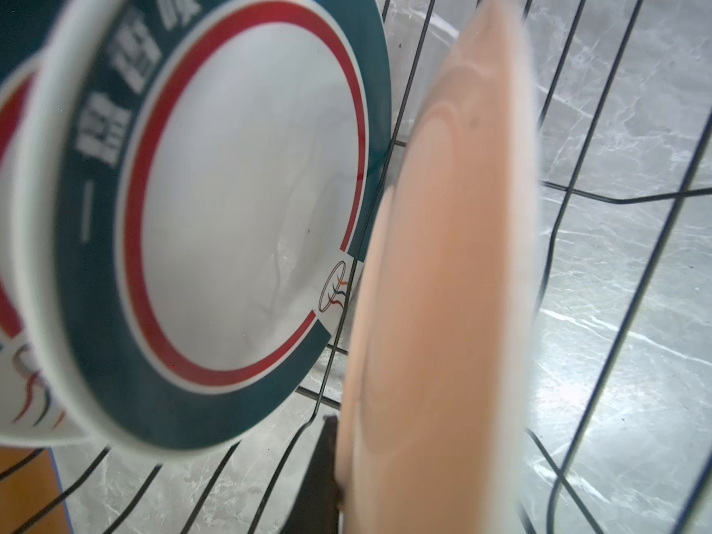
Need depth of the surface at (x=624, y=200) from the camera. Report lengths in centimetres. 18.3 centimetres.
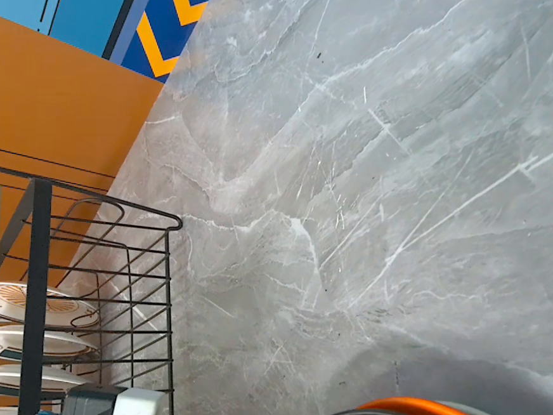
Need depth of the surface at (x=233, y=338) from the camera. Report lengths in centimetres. 38.5 centimetres.
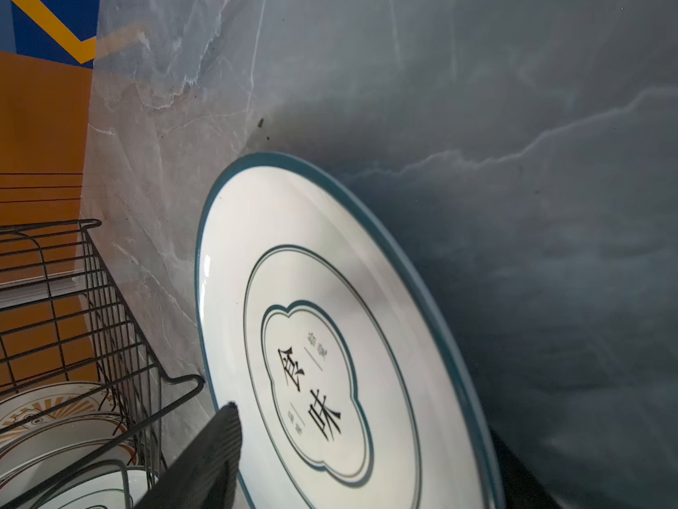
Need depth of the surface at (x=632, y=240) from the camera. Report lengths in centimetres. 6.1 centimetres.
